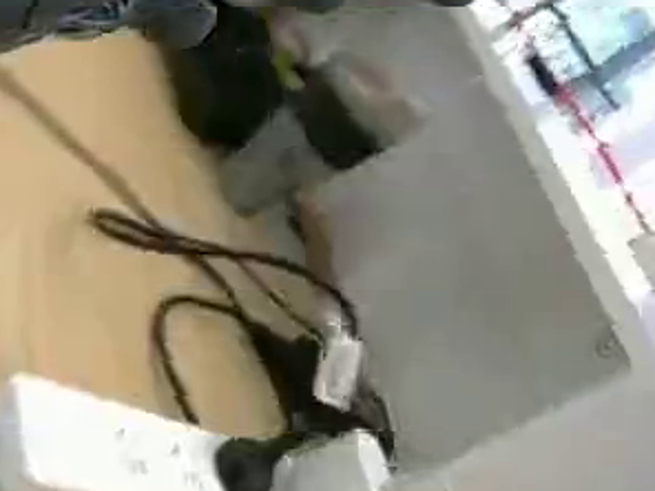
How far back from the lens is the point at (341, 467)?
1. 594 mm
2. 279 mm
1. 594 mm
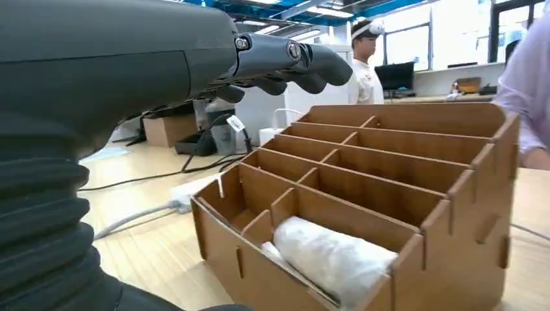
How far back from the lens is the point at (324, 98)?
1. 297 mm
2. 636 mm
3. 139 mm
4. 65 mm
2. 636 mm
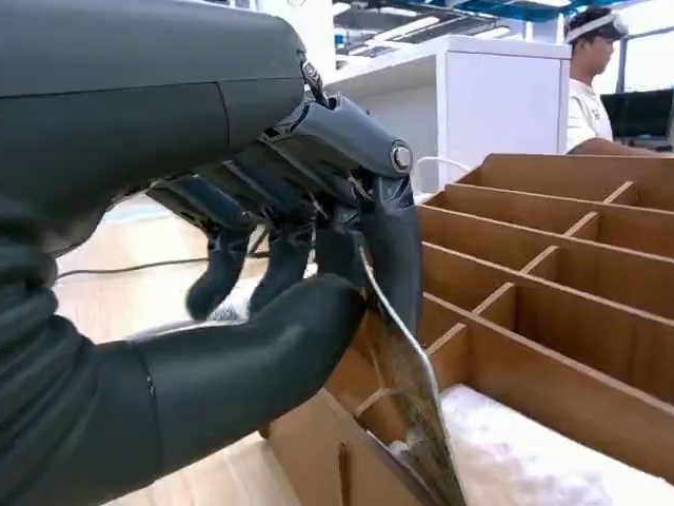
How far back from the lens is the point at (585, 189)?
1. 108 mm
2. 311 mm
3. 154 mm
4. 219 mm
4. 219 mm
